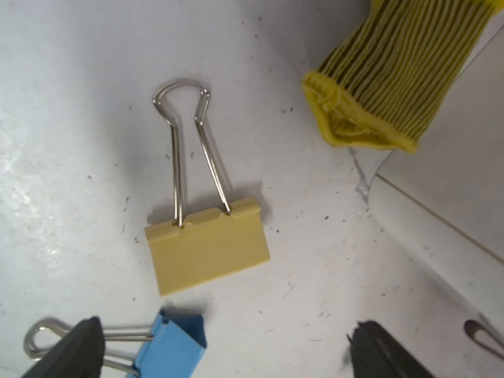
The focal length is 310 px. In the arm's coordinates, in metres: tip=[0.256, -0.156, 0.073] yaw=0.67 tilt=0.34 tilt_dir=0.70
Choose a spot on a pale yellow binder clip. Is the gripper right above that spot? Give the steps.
Pale yellow binder clip: pixel (213, 243)
Spot straight below the gripper: (195, 233)
Offset right in the picture ≈ 0.008 m
Offset up in the picture ≈ -0.005 m
Picture right, in the arm's axes = (cos(yaw), sin(yaw)) = (cos(0.67), sin(0.67)) = (0.784, 0.621)
Picture up, in the arm's axes = (-sin(yaw), cos(yaw)) = (-0.621, 0.784)
Move = offset right × picture right + offset up × picture up = 0.008 × (0.784, 0.621) + (-0.005) × (-0.621, 0.784) = (0.009, 0.001) m
Target = tip + move = (0.256, -0.156) + (0.009, 0.001) = (0.265, -0.155) m
Distance to move = √(0.009² + 0.001²) = 0.009 m
Lined up (within 0.02 m)? 0.009 < 0.02, so yes
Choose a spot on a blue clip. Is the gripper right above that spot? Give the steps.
Blue clip: pixel (166, 361)
Spot straight below the gripper: (195, 233)
Offset right in the picture ≈ -0.019 m
Offset up in the picture ≈ -0.069 m
Picture right, in the arm's axes = (cos(yaw), sin(yaw)) = (cos(0.67), sin(0.67)) = (0.784, 0.621)
Picture up, in the arm's axes = (-sin(yaw), cos(yaw)) = (-0.621, 0.784)
Move = offset right × picture right + offset up × picture up = -0.019 × (0.784, 0.621) + (-0.069) × (-0.621, 0.784) = (0.028, -0.066) m
Target = tip + move = (0.256, -0.156) + (0.028, -0.066) = (0.284, -0.222) m
Distance to move = √(0.028² + (-0.066)²) = 0.072 m
Lined up (within 0.02 m)? 0.072 ≥ 0.02, so no
